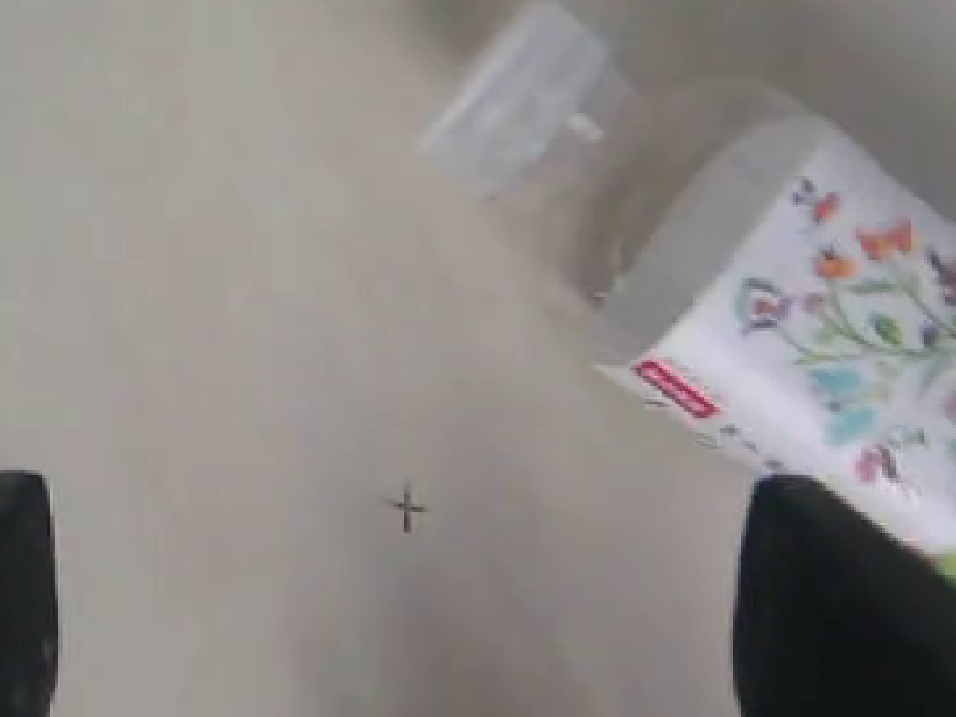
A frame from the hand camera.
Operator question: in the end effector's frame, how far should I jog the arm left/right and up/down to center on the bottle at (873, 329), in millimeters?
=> 85 mm right; 27 mm down
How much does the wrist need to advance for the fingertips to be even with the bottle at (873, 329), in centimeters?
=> 10.8 cm
